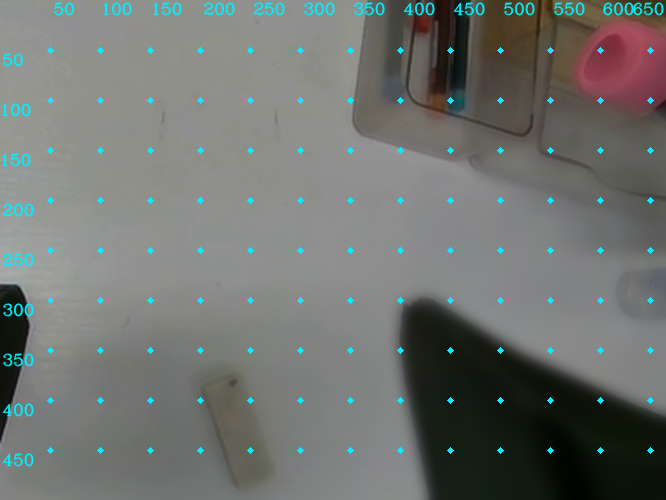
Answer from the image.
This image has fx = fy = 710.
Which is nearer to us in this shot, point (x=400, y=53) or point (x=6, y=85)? Point (x=6, y=85).
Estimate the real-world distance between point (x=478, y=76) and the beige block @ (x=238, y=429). 26 centimetres.
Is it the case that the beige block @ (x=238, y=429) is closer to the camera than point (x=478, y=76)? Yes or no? Yes.
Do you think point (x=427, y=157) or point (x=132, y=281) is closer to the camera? Point (x=132, y=281).
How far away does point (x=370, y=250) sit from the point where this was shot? 41 centimetres.
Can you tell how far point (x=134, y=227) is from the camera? 35 centimetres.
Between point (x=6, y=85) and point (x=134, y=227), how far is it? 9 centimetres.
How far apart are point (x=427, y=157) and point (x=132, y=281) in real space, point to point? 19 centimetres.
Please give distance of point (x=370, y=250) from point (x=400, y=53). 12 centimetres.
